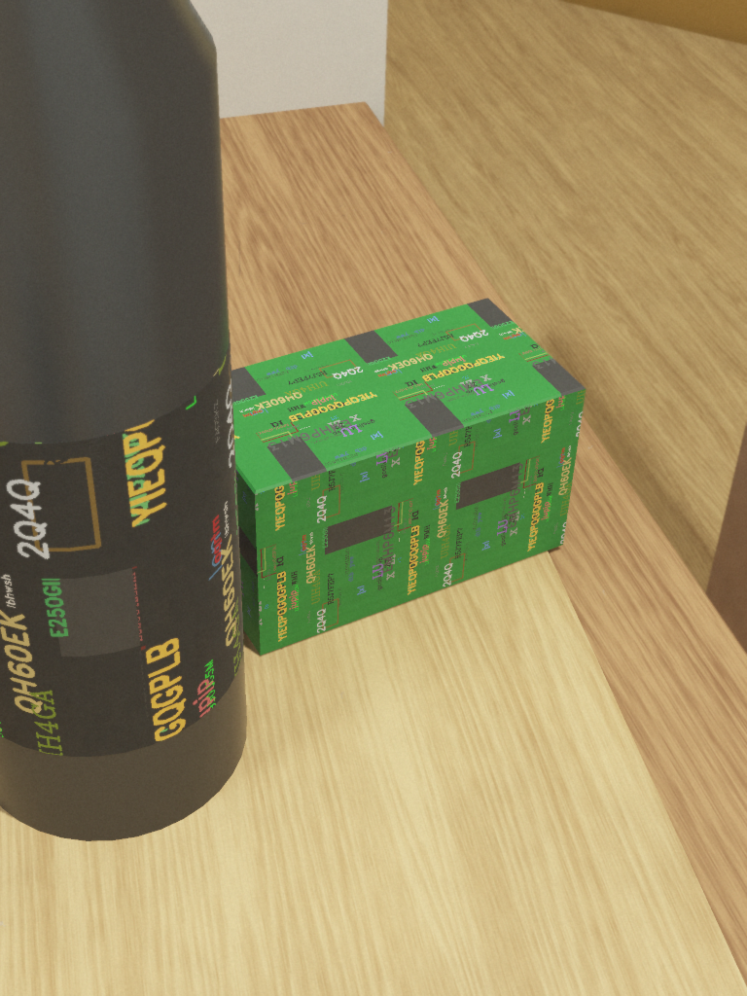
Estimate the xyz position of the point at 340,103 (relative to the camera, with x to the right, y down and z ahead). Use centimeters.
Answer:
(-1.9, -22.6, 84.7)

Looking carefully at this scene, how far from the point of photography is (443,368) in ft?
1.699

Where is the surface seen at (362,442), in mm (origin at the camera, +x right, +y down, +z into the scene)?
(-4, -18, 485)

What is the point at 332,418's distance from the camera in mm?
494

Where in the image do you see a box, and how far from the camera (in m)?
(397,467), 0.489 m

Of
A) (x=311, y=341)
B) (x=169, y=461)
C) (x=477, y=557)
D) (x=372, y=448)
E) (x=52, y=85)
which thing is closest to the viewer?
(x=52, y=85)

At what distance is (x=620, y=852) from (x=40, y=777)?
6.97 inches

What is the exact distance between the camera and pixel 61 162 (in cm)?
30.7

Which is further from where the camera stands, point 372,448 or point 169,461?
point 372,448

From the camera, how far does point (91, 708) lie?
0.413 meters

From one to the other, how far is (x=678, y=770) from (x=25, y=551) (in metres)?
0.229

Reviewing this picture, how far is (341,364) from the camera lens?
518 millimetres

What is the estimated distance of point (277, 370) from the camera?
51.5cm

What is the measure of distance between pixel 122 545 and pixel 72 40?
130 mm

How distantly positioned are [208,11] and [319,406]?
0.376 m

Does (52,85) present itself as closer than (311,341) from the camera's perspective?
Yes

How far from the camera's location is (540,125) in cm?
242.5

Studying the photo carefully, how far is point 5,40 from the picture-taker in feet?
0.975
